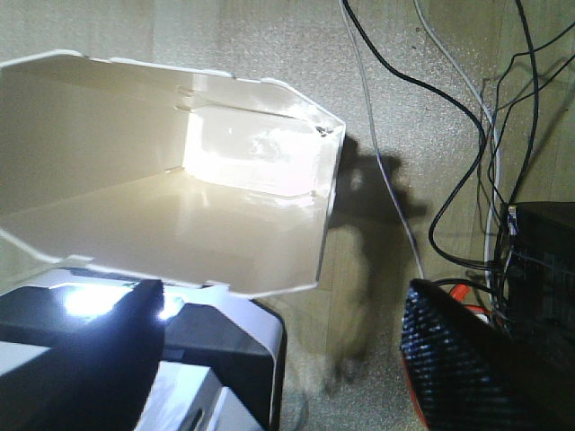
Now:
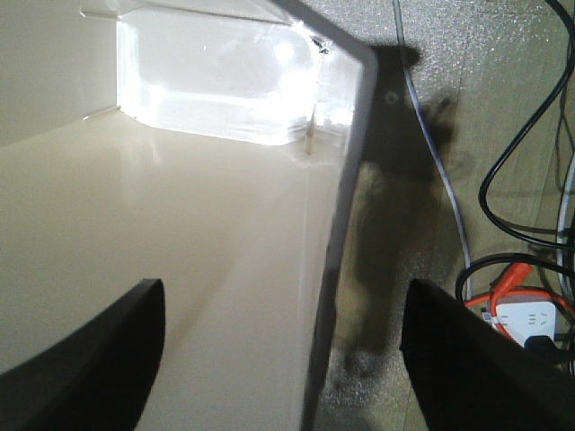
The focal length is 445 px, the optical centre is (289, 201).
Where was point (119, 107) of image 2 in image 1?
[183, 168]
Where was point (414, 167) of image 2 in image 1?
[383, 214]
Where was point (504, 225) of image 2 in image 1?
[448, 256]
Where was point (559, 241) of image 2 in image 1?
[486, 268]
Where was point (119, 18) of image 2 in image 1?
[191, 111]
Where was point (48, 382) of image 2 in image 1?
on the gripper
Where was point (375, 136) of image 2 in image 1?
[357, 191]
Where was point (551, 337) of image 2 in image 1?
hidden
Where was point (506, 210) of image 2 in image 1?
[448, 246]
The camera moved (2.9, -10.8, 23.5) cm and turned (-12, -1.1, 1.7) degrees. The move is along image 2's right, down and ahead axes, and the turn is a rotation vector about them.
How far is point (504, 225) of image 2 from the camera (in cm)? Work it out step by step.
In image 1: (448, 256)
Lens distortion: small
Without the rotation = (448, 256) rotated by (12, 1.1, -1.7) degrees = (457, 158)
Parallax in y = 158 - 225 = -67 px
Pixels from centre = 158 - 201 = -43 px
Depth = (focal length * move down - pixels from centre * move ahead) / parallax = (445 * (-10.8) - (-43) * 23.5) / (-67) = (-4806 - (-1010.5)) / (-67) = -3795.5 / (-67) = 56.6 cm
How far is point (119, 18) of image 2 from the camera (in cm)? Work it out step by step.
In image 1: (191, 111)
Lens distortion: small
Without the rotation = (191, 111) rotated by (12, 1.1, -1.7) degrees = (189, 12)
Parallax in x = 189 - 119 = 70 px
Pixels from centre = 189 - 289 = -100 px
Depth = (focal length * move right - pixels from centre * move ahead) / parallax = (445 * 2.9 - (-100) * 23.5) / 70 = (1290.5 - (-2350)) / 70 = 3640.5 / 70 = 52.0 cm
